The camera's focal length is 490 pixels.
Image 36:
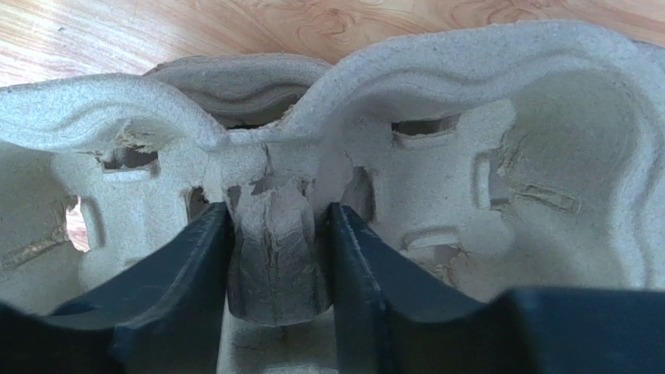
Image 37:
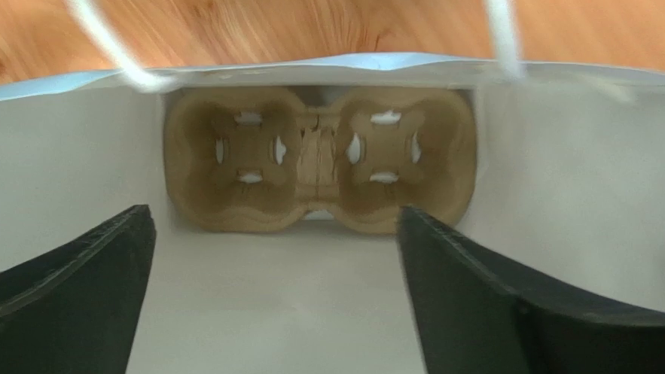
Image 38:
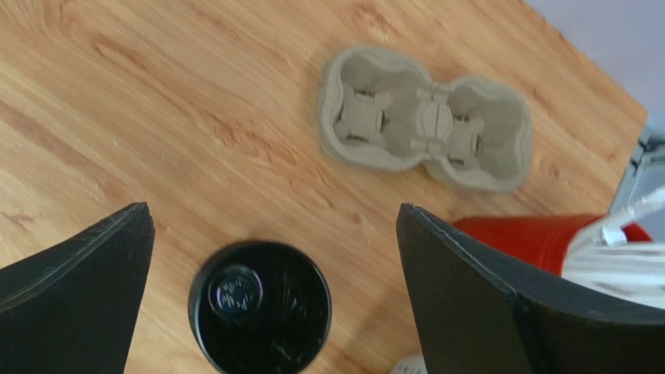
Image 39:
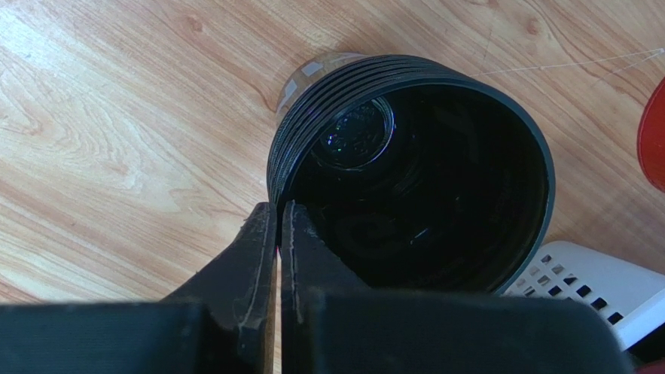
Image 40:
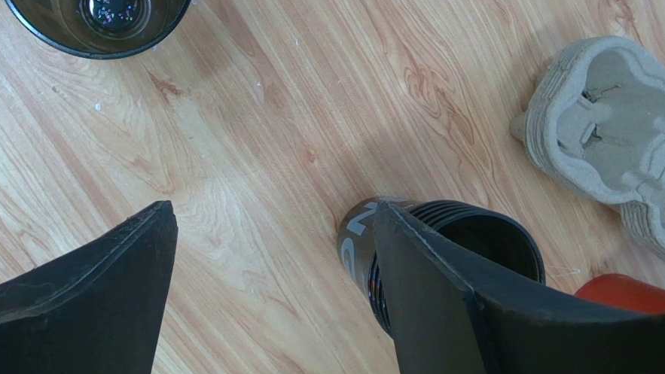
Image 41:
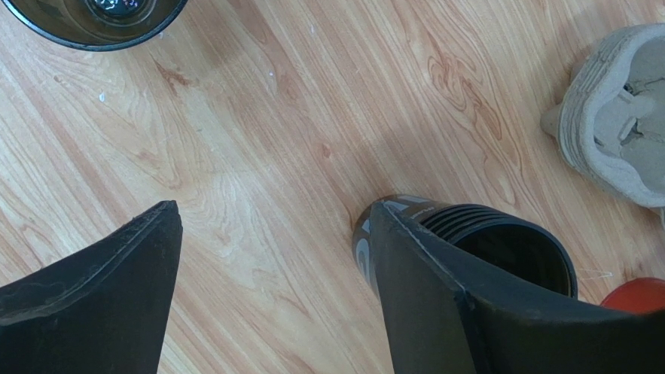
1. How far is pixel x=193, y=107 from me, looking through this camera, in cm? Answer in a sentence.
Measured from the camera, pixel x=193, y=107 is 30 cm away.
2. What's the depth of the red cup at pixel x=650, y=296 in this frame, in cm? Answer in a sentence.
The depth of the red cup at pixel x=650, y=296 is 41 cm.
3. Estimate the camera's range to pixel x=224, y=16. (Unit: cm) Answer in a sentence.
From the lens, pixel x=224, y=16 is about 30 cm away.
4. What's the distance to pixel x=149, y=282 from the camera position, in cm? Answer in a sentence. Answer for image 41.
The depth of pixel x=149, y=282 is 11 cm.
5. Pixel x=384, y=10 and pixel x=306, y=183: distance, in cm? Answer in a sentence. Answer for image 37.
The segment joining pixel x=384, y=10 and pixel x=306, y=183 has a length of 14 cm.
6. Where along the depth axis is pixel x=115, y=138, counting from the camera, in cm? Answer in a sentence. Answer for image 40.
The estimated depth of pixel x=115, y=138 from the camera is 30 cm.
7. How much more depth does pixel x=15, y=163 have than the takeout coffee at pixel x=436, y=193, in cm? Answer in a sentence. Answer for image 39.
Seen from the camera, pixel x=15, y=163 lies further off than the takeout coffee at pixel x=436, y=193 by about 5 cm.
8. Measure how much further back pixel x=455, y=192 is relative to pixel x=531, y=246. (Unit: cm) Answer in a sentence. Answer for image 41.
With pixel x=531, y=246 set to zero depth, pixel x=455, y=192 sits at 12 cm.
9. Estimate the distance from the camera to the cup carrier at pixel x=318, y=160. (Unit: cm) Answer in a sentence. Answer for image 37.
The depth of the cup carrier at pixel x=318, y=160 is 36 cm.
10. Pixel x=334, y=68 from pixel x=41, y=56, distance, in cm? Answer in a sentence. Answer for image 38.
Pixel x=41, y=56 lies at a distance from pixel x=334, y=68 of about 25 cm.
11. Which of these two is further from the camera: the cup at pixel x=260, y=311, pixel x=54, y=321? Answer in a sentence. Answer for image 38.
Of the cup at pixel x=260, y=311 and pixel x=54, y=321, the camera is farther from the cup at pixel x=260, y=311.
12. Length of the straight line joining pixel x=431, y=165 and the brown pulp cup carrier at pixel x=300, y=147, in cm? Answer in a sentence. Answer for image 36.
A straight line from pixel x=431, y=165 to the brown pulp cup carrier at pixel x=300, y=147 would be 6 cm long.
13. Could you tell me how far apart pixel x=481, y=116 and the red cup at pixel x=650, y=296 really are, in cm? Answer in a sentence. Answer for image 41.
The estimated distance from the red cup at pixel x=650, y=296 to pixel x=481, y=116 is 20 cm.
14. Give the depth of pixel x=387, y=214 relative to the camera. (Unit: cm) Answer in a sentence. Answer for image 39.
The camera sees pixel x=387, y=214 at a depth of 21 cm.
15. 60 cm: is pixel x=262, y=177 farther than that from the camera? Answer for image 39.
no
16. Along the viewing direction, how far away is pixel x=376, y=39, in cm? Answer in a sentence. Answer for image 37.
From the lens, pixel x=376, y=39 is about 36 cm away.
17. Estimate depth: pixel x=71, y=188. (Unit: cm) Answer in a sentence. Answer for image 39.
The distance from the camera to pixel x=71, y=188 is 26 cm.
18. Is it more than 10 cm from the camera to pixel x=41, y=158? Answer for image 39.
yes
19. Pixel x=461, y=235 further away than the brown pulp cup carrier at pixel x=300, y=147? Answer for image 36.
yes
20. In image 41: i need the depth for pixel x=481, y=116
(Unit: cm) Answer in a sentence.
The distance between the camera and pixel x=481, y=116 comes out to 36 cm.
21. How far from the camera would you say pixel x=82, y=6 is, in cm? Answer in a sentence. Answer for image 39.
Pixel x=82, y=6 has a depth from the camera of 22 cm.
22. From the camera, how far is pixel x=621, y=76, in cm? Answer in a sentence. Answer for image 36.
The z-distance from the camera to pixel x=621, y=76 is 13 cm.
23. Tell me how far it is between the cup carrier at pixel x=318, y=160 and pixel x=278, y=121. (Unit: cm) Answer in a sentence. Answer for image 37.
The direct distance between the cup carrier at pixel x=318, y=160 and pixel x=278, y=121 works out to 4 cm.
